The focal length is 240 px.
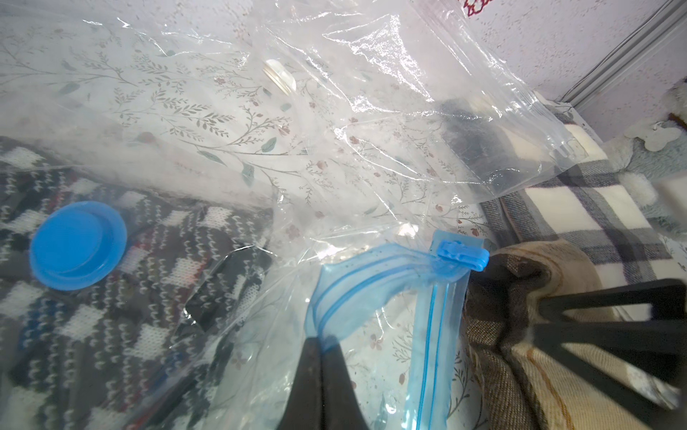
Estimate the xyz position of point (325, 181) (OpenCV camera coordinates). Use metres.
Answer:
(-0.007, -0.037, 0.305)

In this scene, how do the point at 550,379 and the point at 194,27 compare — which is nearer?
the point at 550,379

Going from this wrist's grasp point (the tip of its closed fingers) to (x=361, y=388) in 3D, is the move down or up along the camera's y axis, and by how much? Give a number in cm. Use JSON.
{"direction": "down", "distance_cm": 9.0}

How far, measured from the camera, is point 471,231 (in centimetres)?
31.9

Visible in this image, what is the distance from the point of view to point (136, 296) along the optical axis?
15.6cm

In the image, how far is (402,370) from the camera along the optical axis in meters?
0.219

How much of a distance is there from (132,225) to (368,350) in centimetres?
21.8

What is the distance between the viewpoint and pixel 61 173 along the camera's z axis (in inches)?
9.12

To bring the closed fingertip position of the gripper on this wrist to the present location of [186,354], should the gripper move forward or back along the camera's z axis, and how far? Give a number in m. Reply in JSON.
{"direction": "forward", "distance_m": 0.052}

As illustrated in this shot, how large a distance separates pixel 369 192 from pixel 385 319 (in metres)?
0.144

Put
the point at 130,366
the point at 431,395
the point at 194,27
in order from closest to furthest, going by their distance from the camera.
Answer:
the point at 130,366, the point at 431,395, the point at 194,27

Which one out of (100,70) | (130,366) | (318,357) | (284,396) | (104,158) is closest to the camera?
(318,357)

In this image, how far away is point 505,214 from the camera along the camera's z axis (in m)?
0.343

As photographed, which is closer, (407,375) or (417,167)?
(407,375)

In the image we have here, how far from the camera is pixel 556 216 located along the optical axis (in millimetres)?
337

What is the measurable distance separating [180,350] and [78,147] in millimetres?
255

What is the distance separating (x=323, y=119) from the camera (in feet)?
1.179

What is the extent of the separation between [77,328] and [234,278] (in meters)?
0.089

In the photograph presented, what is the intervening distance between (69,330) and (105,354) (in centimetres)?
2.5

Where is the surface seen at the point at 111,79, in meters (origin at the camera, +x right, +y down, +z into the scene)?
(-0.286, -0.163, 0.312)

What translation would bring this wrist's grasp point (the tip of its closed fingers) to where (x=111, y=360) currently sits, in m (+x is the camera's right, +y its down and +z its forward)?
(-0.128, 0.031, 0.045)

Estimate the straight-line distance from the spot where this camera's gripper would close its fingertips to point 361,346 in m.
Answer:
0.143

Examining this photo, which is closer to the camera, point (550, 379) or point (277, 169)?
point (550, 379)

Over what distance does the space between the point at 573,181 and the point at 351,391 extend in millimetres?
501

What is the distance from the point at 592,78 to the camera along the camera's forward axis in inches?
22.73

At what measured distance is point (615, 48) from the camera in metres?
0.535

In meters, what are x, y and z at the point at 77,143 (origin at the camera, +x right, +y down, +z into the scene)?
(-0.274, -0.071, 0.260)
